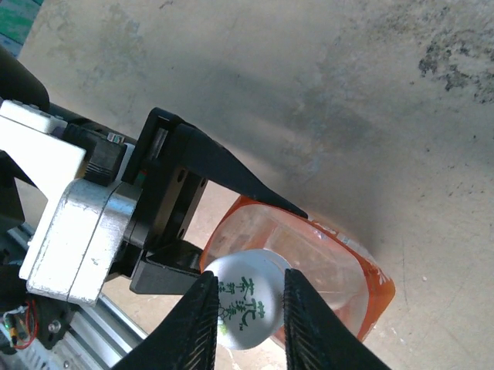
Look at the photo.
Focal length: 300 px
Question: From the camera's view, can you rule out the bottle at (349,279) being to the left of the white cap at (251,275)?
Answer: yes

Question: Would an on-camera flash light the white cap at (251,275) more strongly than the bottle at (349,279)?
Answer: yes

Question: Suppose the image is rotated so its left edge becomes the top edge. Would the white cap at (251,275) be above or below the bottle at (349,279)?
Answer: above

